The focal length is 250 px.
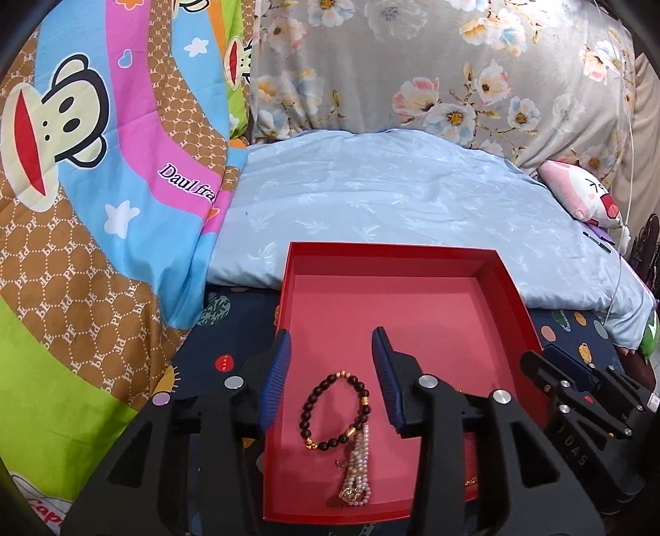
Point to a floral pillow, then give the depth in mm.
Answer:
[413, 62], 660 mm

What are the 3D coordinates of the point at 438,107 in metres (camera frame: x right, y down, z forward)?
(0.421, -0.624, 0.779)

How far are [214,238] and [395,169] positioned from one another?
1.726ft

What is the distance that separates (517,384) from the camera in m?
0.189

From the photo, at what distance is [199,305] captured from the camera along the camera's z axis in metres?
0.285

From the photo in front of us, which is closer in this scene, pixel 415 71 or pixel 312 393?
pixel 312 393

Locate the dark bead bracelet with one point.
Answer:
(336, 410)

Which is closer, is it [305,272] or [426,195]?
[305,272]

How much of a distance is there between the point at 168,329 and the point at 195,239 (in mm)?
122

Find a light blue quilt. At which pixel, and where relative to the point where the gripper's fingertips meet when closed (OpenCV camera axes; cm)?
(392,198), offset (12.3, -17.1, 34.4)

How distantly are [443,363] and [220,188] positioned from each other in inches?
17.15

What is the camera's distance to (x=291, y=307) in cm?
25.2

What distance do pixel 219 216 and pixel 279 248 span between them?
12.6 cm

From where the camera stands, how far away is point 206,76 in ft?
1.364

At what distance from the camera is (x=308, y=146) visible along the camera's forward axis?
0.763 m

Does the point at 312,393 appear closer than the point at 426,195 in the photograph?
Yes

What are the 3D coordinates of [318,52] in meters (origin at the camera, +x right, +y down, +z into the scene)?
(-0.043, -0.787, 0.678)

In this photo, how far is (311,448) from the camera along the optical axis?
0.164m

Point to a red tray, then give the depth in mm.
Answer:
(512,289), 226 mm

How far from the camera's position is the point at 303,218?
0.386 meters

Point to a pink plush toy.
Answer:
[586,198]

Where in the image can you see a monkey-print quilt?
[83,165]

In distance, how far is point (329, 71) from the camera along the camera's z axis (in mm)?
736
